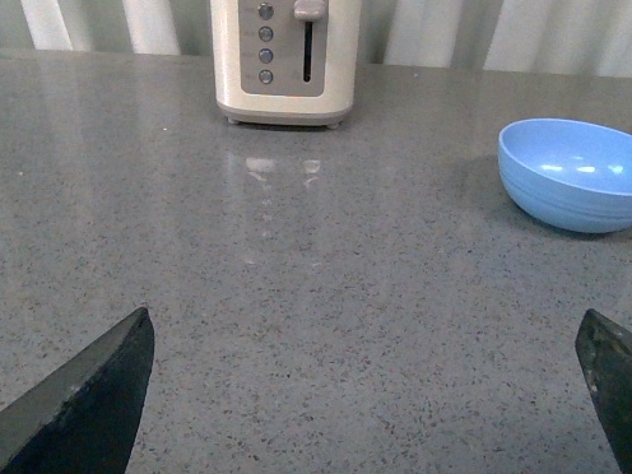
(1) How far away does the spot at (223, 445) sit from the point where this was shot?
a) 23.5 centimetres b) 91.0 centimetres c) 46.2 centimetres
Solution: a) 23.5 centimetres
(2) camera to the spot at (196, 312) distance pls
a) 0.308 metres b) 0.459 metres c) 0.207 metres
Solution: a) 0.308 metres
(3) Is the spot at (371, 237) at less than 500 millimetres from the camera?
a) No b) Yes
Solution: b) Yes
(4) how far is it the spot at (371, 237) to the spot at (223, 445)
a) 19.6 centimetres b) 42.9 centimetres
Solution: a) 19.6 centimetres
